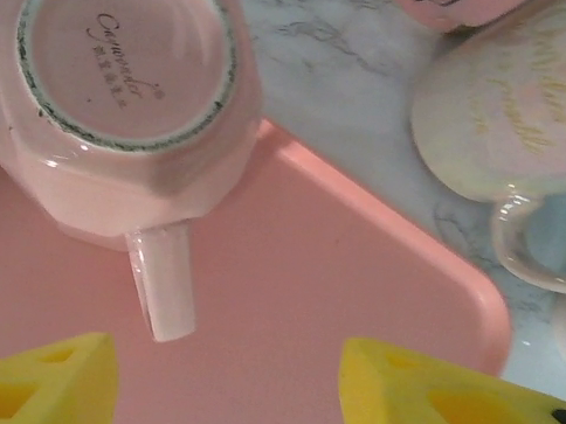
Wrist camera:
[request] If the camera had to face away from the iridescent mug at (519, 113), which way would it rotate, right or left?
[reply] left
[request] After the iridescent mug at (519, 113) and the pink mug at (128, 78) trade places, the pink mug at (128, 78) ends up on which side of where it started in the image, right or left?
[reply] right
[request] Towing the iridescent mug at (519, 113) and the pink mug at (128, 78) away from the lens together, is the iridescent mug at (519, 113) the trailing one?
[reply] no
